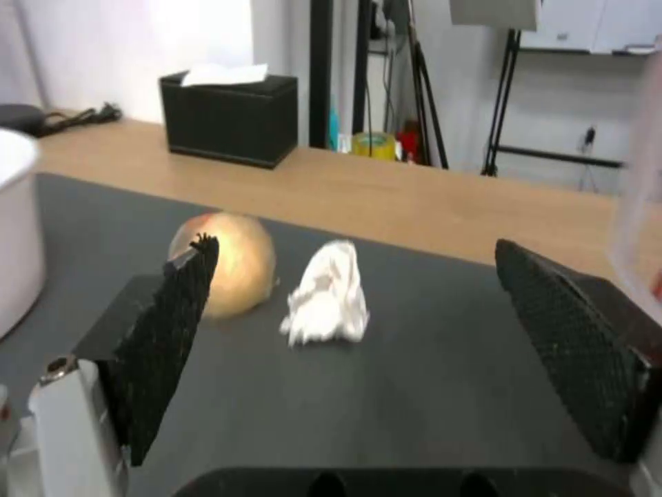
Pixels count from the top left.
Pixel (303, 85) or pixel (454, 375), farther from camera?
pixel (303, 85)

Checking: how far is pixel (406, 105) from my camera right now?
2741 millimeters

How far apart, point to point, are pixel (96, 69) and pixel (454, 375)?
838 millimeters

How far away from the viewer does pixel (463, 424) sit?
235 millimeters

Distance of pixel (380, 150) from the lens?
891 millimeters

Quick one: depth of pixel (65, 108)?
773 millimeters

